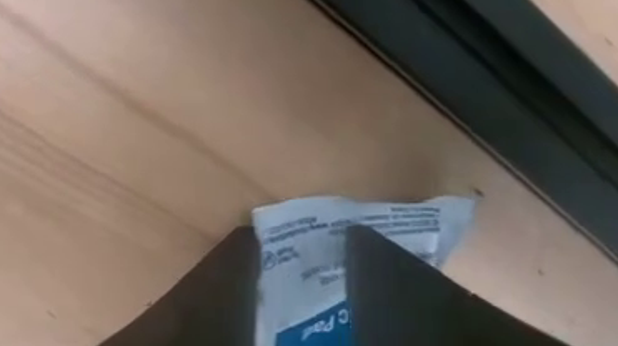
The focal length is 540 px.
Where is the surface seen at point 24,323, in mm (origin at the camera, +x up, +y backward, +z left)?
(-32, -108, 59)

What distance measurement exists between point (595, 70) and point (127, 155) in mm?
82

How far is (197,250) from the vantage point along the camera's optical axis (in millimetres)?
109

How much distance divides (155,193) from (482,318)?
2.46 inches

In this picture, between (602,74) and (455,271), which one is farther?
(455,271)

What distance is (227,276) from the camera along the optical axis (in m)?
0.078

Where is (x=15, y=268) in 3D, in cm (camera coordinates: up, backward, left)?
(-1.9, -10.4, 5.9)

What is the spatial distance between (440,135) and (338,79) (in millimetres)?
24

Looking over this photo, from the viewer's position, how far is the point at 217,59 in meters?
0.096

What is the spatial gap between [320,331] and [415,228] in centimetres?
2.8

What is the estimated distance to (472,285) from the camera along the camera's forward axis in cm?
12.2

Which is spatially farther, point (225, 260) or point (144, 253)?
point (144, 253)

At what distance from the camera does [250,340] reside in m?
0.084

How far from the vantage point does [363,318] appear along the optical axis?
0.093 m

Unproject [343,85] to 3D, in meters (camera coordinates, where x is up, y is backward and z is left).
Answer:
(0.016, -0.102, -0.006)

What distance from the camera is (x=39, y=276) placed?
0.105 metres

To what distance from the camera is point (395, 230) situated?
4.31 inches

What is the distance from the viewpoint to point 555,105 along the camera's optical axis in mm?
96

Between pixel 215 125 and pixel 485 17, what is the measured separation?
0.050 meters

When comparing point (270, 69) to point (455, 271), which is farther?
point (455, 271)
